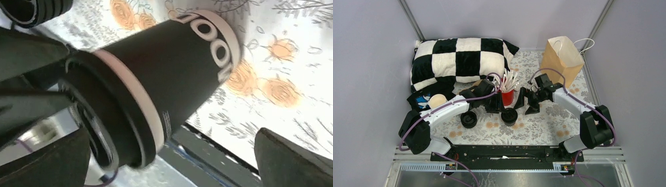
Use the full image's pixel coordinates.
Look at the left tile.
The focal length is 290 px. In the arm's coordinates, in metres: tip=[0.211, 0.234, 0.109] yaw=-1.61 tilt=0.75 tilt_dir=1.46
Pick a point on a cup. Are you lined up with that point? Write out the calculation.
Cup: at (154, 88)
Where the gripper would land if lowered straight down: (275, 42)
Error right in the image ≈ -0.027 m
Error up in the image ≈ 0.003 m
Image right, in the arm's axes = (cos(yaw), sin(yaw)) = (cos(-1.61), sin(-1.61)) = (-0.039, -0.999)
Image up, in the arm's axes = (-sin(yaw), cos(yaw)) = (0.999, -0.039)
Move = error right × image right + error up × image up = -0.027 × (-0.039, -0.999) + 0.003 × (0.999, -0.039) = (0.004, 0.027) m
New position = tip + move = (0.211, 0.234) + (0.004, 0.027) = (0.215, 0.261) m
Length of the move = √(0.004² + 0.027²) = 0.027 m
Lined up (within 0.02 m)? 0.027 ≥ 0.02, so no
